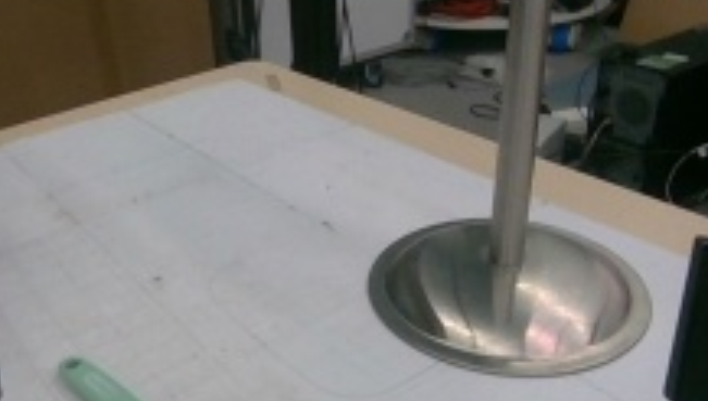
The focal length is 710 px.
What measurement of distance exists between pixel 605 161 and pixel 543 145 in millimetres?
240

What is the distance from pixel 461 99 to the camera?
267.9 centimetres

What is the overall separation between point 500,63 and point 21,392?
9.422 feet

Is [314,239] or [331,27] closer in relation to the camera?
[314,239]

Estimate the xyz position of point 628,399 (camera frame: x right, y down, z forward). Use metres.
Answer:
(0.120, 0.089, 0.330)

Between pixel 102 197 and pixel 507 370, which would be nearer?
pixel 507 370

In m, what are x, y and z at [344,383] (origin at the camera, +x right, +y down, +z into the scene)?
(-0.005, 0.088, 0.339)

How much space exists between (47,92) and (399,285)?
1.749 metres

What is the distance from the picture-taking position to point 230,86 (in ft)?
2.472

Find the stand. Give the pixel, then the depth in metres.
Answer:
(510,295), 0.389 metres

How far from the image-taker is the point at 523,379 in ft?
1.118

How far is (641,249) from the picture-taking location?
17.40 inches

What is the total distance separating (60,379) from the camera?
0.341m

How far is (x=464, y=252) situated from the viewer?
429mm

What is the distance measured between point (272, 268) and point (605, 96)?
1496mm

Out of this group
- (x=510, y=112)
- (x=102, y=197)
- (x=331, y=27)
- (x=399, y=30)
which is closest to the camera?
(x=510, y=112)

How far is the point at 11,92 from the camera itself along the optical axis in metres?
1.822

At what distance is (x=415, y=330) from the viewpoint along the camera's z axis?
369mm
